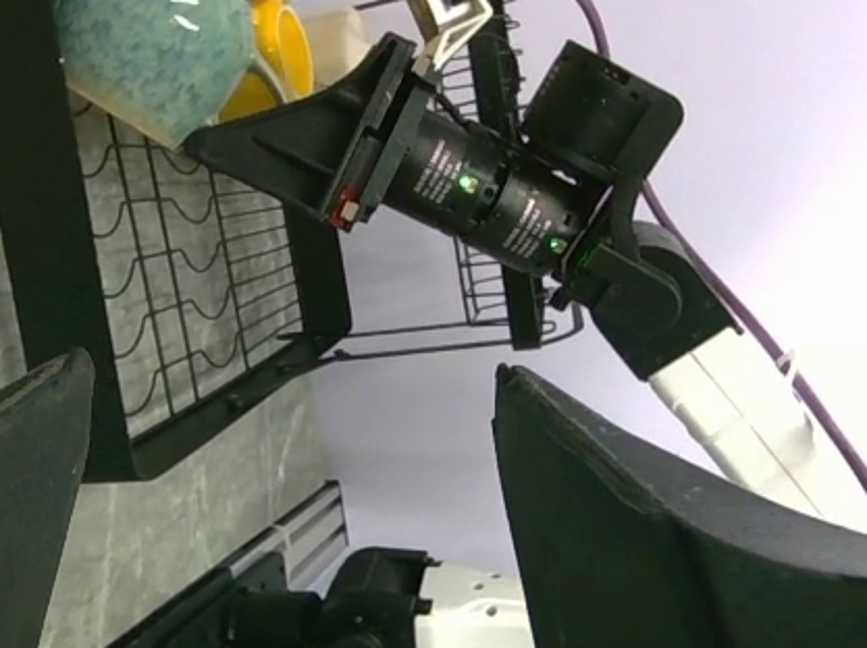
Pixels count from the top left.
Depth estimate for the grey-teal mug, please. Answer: 14.9 inches
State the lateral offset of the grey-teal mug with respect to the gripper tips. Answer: left 3.0 inches
